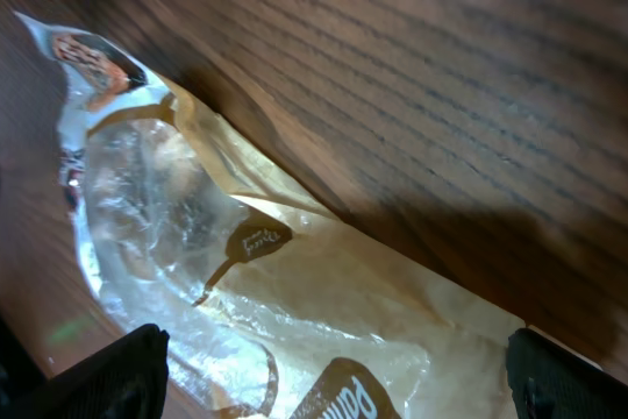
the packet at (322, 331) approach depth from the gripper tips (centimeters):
2.3
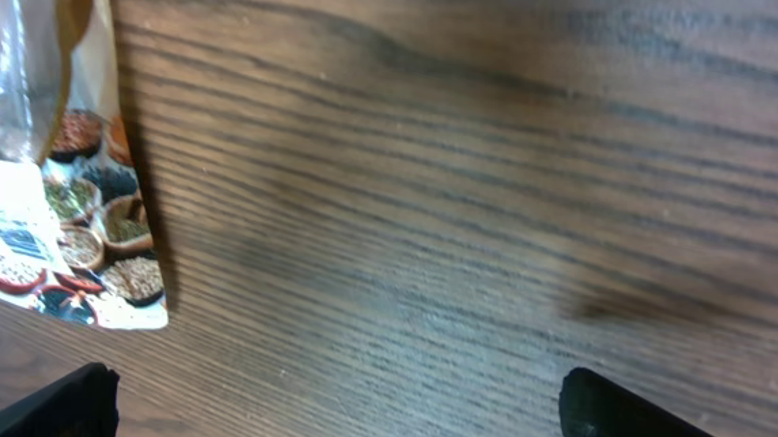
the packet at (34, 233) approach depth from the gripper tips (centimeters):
3.7
